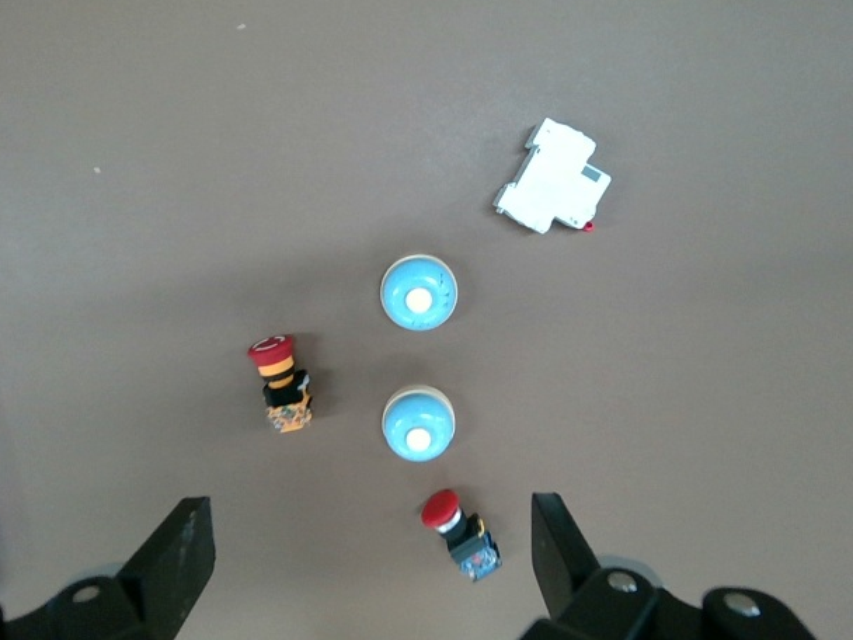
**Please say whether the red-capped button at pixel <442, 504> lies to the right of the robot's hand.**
Yes.

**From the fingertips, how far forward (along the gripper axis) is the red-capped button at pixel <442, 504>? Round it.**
12 inches.

